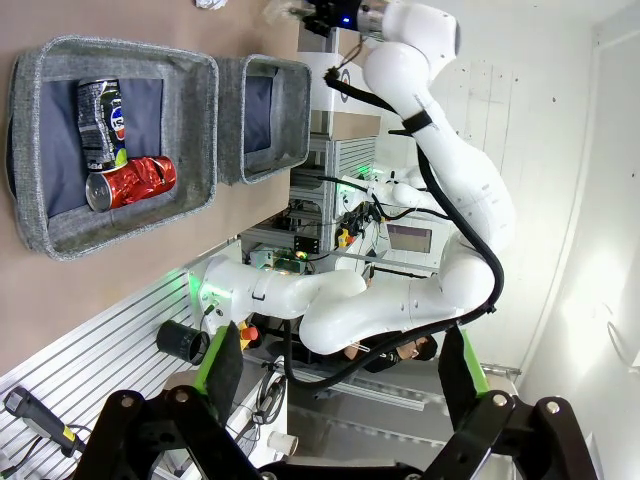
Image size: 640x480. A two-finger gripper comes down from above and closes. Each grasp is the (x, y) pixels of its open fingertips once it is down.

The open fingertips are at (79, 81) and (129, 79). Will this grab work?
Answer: No

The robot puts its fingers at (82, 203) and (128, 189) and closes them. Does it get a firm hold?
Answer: No

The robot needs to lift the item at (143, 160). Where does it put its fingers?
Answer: [[82, 160], [131, 150]]

